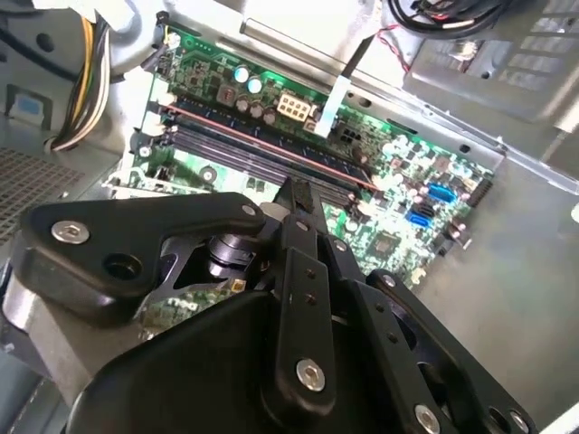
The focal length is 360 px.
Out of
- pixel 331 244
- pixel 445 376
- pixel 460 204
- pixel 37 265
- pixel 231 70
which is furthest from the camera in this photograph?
pixel 460 204

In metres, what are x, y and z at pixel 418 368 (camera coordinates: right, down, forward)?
(0.028, 0.033, 0.076)

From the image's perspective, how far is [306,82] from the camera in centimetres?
22.7

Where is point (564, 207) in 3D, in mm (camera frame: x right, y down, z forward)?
(157, -5, 201)

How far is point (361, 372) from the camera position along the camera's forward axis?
0.254 feet

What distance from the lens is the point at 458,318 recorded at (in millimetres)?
256

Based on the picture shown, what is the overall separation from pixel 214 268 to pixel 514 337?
0.19 meters

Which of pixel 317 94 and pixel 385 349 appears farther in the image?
pixel 317 94

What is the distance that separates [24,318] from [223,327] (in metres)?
0.04

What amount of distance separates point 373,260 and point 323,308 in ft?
0.73

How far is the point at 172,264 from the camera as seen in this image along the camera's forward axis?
92mm

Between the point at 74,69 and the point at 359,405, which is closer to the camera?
the point at 359,405

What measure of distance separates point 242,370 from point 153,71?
202mm

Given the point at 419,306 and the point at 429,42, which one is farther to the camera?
the point at 429,42

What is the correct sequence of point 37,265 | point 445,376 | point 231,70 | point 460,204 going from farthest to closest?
point 460,204 > point 231,70 > point 445,376 > point 37,265

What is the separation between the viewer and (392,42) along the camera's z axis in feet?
0.75

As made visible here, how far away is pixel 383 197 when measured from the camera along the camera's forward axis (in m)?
0.27

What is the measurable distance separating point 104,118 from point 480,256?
0.907ft

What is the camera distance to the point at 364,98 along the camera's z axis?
9.53 inches

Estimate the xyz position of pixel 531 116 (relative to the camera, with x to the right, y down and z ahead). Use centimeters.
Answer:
(8.5, -3.5, 12.4)

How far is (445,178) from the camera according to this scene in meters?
0.26

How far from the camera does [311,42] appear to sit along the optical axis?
0.23m

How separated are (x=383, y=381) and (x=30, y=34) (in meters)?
0.26
